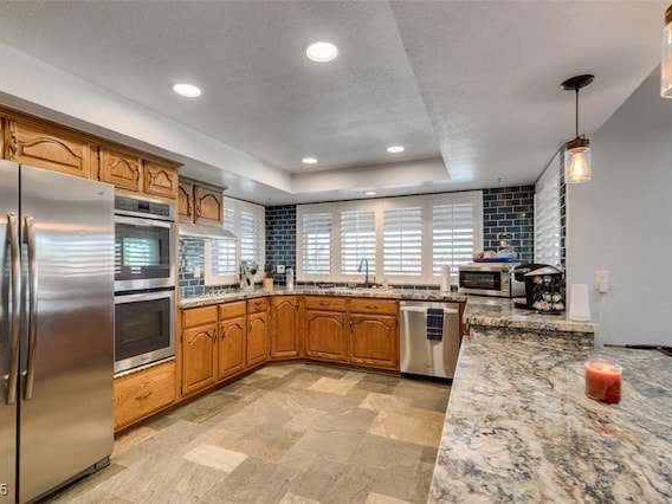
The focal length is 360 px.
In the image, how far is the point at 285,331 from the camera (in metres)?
4.34

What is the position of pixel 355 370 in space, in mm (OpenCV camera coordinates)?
(217, 1370, 4160)

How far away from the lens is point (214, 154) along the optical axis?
3.05 m

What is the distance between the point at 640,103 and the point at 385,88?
1570 mm

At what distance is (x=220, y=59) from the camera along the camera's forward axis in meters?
1.83

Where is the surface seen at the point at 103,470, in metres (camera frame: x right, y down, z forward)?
(-1.42, 1.33, 2.13)

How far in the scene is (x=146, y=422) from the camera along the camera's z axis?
273cm

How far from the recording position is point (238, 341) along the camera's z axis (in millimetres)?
3738

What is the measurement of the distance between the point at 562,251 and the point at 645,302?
0.55 meters

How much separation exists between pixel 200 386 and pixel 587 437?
3032 millimetres

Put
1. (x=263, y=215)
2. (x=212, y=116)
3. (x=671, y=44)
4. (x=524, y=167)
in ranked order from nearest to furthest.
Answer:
(x=671, y=44), (x=212, y=116), (x=524, y=167), (x=263, y=215)

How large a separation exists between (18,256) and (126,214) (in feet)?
2.80

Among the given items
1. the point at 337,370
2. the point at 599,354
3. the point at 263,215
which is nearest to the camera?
the point at 599,354

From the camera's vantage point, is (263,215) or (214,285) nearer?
(214,285)

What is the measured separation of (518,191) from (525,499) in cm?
401

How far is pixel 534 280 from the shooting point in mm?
2486

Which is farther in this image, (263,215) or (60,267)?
(263,215)

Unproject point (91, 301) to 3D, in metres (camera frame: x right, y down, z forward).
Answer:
(-1.44, 0.29, 2.05)

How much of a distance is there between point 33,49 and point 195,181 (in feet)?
5.96

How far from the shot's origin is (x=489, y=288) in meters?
3.71

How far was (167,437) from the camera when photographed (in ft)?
8.33

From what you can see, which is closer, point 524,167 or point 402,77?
point 402,77

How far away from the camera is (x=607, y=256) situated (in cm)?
236
